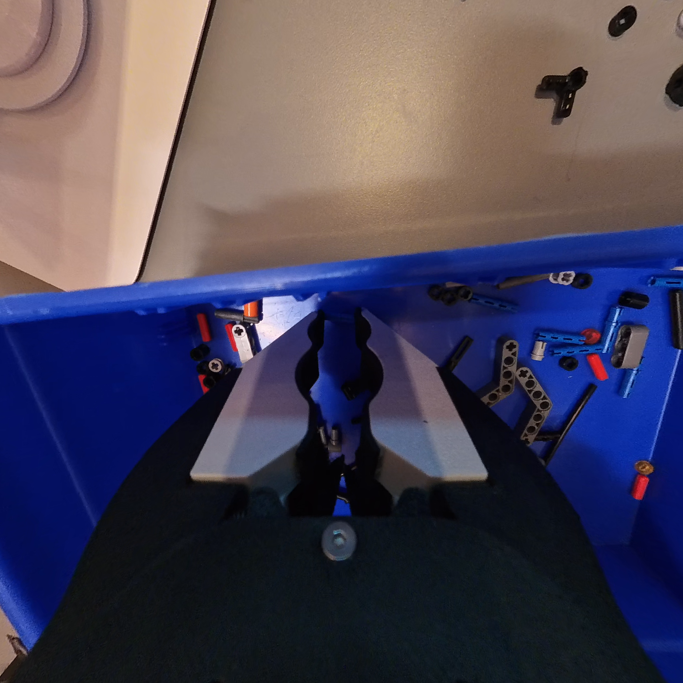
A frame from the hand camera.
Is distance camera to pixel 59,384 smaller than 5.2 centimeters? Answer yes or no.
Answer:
no
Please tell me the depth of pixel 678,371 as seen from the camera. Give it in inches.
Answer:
5.9 inches
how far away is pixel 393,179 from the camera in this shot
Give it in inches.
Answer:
5.4 inches
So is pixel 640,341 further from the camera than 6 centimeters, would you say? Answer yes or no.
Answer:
yes
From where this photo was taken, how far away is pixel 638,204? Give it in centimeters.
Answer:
13.4 centimeters
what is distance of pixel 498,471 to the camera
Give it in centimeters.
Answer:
6.4 centimeters
